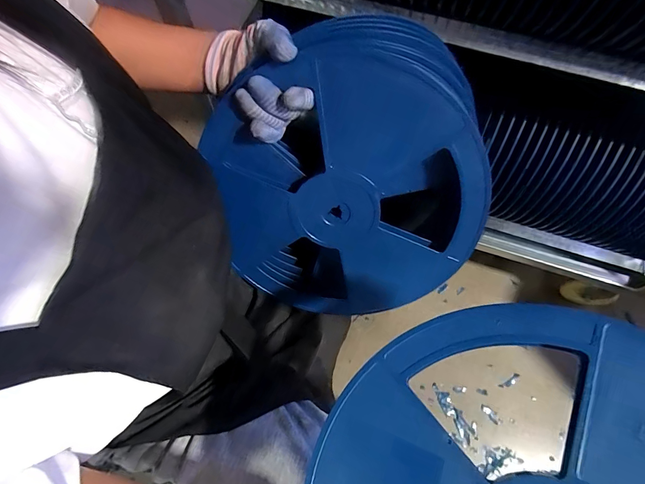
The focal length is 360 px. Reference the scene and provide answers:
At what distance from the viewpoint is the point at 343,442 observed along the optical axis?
282 millimetres

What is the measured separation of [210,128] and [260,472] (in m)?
0.377

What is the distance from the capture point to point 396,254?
16.88 inches

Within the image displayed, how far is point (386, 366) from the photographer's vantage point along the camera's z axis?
28.9 cm

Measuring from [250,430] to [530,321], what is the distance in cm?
32.9

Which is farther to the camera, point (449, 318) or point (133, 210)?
point (449, 318)

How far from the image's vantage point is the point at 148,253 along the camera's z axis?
263 millimetres

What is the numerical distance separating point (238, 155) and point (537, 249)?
2.281 ft

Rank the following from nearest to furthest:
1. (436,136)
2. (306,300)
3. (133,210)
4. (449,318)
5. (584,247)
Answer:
(133,210) → (449,318) → (436,136) → (306,300) → (584,247)

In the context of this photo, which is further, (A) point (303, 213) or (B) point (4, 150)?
(A) point (303, 213)

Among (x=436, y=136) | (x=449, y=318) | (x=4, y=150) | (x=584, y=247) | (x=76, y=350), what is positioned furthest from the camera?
(x=584, y=247)

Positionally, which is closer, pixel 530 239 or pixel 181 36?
pixel 181 36

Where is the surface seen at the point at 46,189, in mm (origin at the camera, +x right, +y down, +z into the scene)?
(-164, -31, 214)

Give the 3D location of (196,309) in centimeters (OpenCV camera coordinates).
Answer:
(-11.5, 6.1, 32.6)

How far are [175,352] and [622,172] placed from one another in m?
0.689

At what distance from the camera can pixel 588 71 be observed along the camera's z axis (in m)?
0.446

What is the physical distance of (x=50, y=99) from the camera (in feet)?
0.691

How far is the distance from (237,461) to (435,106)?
42.6cm

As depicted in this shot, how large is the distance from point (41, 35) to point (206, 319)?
239mm

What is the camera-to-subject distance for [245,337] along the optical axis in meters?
0.413

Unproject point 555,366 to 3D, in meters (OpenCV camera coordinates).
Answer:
(0.542, 0.289, 0.821)

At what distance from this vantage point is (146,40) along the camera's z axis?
0.379 metres

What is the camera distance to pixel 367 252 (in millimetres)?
431
